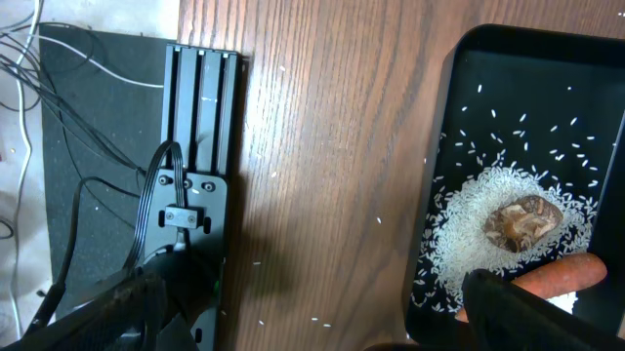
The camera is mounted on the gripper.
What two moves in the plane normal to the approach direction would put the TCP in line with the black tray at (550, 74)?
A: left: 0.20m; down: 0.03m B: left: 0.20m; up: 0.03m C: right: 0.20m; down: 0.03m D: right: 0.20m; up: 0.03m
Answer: D
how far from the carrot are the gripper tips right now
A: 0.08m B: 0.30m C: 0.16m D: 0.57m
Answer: B
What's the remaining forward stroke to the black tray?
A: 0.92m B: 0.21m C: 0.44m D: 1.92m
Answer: B
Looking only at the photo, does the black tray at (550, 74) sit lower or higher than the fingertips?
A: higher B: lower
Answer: A
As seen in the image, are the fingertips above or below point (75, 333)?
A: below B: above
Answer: B
